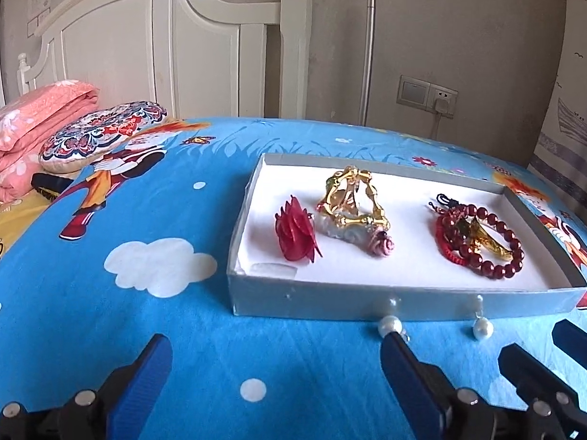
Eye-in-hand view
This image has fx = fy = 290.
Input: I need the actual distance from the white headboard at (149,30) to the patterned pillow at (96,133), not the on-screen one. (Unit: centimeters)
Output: 50.8 cm
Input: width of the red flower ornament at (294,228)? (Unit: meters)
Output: 0.024 m
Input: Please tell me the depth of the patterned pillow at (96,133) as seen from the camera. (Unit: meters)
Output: 0.542 m
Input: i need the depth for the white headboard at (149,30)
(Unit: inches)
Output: 27.5 in
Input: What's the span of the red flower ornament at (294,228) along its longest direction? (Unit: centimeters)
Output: 3.8 cm
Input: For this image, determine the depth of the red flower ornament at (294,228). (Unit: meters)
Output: 0.178 m
